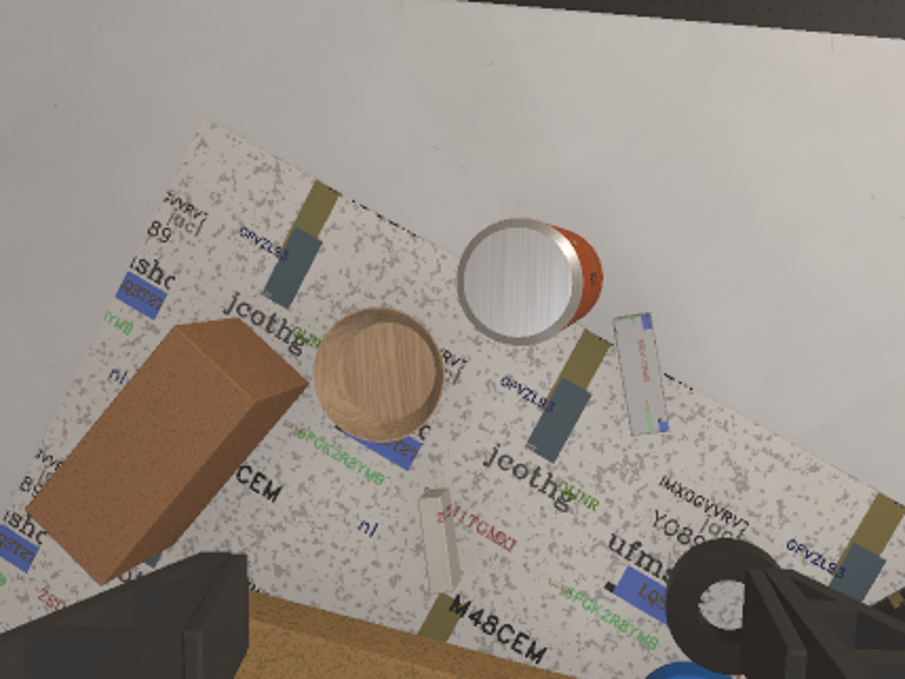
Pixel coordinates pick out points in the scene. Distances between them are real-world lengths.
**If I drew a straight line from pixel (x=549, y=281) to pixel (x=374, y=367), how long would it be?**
18.1 cm

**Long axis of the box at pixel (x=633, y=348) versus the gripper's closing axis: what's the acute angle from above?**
79 degrees

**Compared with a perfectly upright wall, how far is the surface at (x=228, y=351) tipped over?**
0 degrees

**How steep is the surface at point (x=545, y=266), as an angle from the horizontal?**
0 degrees

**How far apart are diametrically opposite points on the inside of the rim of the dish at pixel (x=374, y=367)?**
7.1 cm

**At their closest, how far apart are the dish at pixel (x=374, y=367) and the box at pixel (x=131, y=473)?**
1.0 cm

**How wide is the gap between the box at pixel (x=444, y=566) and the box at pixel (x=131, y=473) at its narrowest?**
8.9 cm

